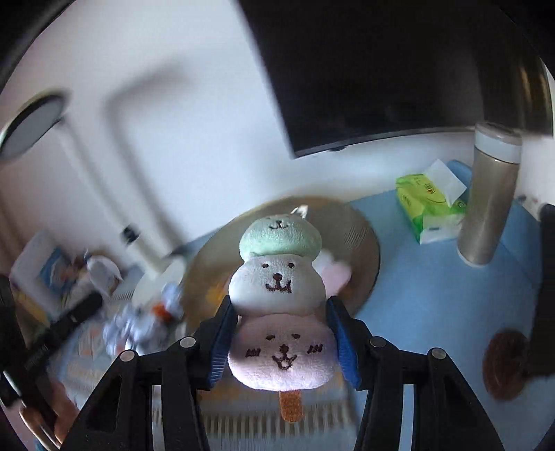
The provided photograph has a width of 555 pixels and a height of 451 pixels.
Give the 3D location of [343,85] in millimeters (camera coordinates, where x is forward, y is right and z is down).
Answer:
(207, 80, -199)

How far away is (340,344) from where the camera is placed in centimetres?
8.5

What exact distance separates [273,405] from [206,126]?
1.389ft

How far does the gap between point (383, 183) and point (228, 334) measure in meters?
0.438

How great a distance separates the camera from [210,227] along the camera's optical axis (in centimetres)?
45.4

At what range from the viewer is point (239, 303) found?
10.3 centimetres

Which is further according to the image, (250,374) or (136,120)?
(136,120)

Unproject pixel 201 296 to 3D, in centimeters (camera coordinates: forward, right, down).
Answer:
(28.3, -11.0, 7.4)

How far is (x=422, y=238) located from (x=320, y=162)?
0.744 feet

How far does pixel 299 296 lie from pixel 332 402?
167 mm

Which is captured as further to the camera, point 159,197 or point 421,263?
point 159,197

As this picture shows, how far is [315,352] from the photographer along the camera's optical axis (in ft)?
0.272

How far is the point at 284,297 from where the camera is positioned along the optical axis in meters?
0.100

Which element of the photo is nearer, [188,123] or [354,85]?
[354,85]

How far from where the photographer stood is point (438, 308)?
206mm

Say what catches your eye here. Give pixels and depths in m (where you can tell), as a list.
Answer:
- green tissue pack (427, 205): 0.271 m
- plush toy (279, 295): 0.100 m
- shallow brown bowl (364, 243): 0.251 m
- blue tabletop (434, 295): 0.222 m
- metal flask (489, 194)

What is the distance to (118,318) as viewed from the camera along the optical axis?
306 millimetres

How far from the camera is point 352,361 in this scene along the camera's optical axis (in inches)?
2.64
